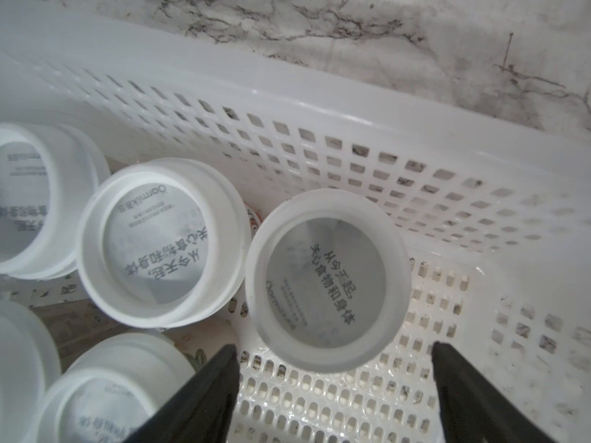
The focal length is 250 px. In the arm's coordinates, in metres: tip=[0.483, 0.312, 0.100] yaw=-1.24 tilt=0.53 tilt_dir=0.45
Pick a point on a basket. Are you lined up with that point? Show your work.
Basket: at (538, 223)
Going straight down, the gripper lands at: (331, 361)
Offset right in the image ≈ 0.084 m
Offset up in the image ≈ 0.050 m
Image right, in the arm's axes = (cos(yaw), sin(yaw)) = (cos(-1.24), sin(-1.24)) = (0.325, -0.946)
Image up, in the arm's axes = (-sin(yaw), cos(yaw)) = (0.946, 0.325)
Move = offset right · image right + offset up · image up = 0.084 · (0.325, -0.946) + 0.050 · (0.946, 0.325) = (0.075, -0.063) m
New position = tip + move = (0.483, 0.312) + (0.075, -0.063) = (0.558, 0.249) m
Length of the move = √(0.075² + (-0.063)²) = 0.098 m
Lined up (within 0.02 m)? 0.098 ≥ 0.02, so no
